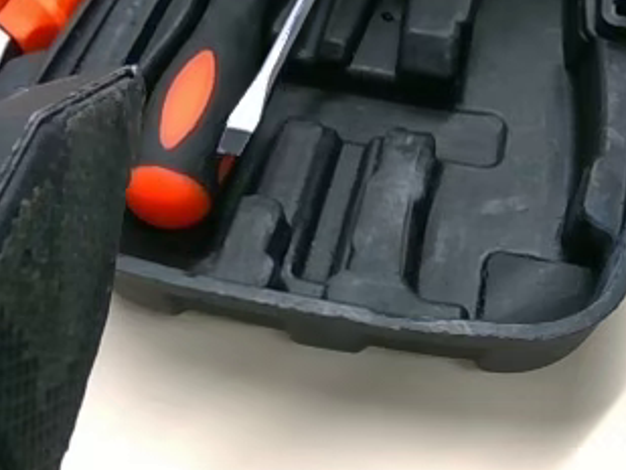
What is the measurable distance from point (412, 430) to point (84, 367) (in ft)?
0.430

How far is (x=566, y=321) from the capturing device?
17.2 centimetres

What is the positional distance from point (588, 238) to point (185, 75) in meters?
0.111

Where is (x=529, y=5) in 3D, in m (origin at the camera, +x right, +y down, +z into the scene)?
(0.070, -0.075, 0.248)

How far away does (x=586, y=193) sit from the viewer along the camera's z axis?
19.1cm

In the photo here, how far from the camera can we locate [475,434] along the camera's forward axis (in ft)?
0.648

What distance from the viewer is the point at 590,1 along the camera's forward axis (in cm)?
22.4

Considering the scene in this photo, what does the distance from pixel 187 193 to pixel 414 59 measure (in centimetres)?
7.6

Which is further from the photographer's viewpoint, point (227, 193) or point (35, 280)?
point (227, 193)

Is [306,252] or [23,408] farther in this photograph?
[306,252]

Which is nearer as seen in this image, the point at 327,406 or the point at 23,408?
the point at 23,408

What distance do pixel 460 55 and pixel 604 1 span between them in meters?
0.044

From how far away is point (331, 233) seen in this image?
208mm

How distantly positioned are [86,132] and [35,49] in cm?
16.3

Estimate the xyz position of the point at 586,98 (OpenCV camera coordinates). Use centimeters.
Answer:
(7.7, -3.9, 21.7)

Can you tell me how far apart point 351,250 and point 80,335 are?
0.397 feet

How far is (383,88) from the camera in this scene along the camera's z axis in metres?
0.229

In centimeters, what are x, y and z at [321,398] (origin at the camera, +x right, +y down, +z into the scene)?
(0.2, 4.1, 20.7)

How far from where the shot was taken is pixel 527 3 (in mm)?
249

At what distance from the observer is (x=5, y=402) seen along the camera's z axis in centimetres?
6.7

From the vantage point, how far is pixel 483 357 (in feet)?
0.610
